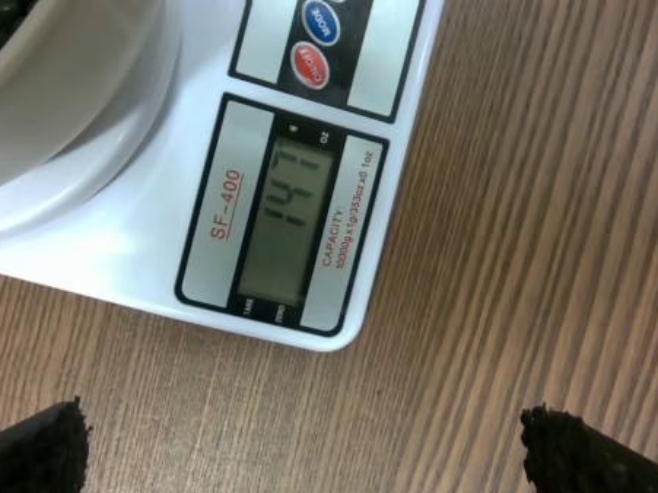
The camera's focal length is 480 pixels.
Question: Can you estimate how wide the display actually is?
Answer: 2.0 centimetres.

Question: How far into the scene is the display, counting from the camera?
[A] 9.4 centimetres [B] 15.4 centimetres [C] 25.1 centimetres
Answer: B

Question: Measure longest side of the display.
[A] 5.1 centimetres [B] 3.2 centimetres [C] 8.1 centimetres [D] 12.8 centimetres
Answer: A

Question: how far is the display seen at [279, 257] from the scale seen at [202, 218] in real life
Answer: 2.7 centimetres.

